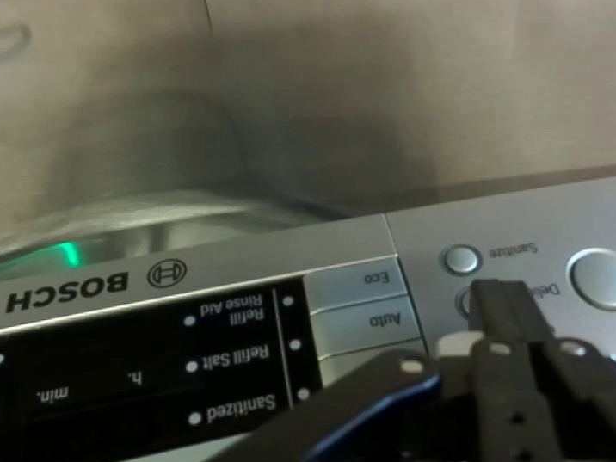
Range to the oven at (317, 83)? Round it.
0.30 m.

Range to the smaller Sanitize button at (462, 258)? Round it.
0.19 m.

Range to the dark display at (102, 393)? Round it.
0.18 m.

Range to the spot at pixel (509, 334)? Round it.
0.13 m.

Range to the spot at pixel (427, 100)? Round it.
0.28 m.

